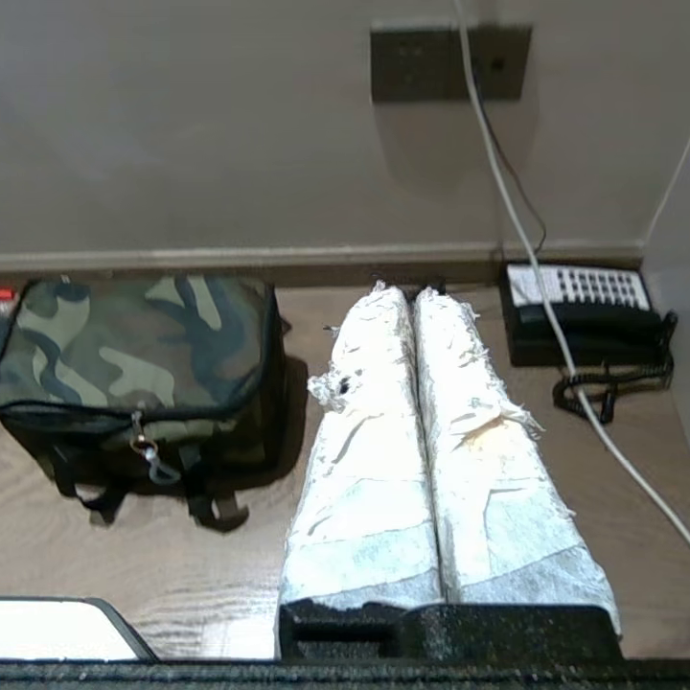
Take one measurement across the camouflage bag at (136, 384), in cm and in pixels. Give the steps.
Real size ≈ 28.2 cm
Edges: (120, 500), (151, 280)
Size in pixels = √((151 − 120)² + (500 − 280)²) = 222 px
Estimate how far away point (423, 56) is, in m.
0.687
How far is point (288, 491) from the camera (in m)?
0.783
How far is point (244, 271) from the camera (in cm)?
95.6
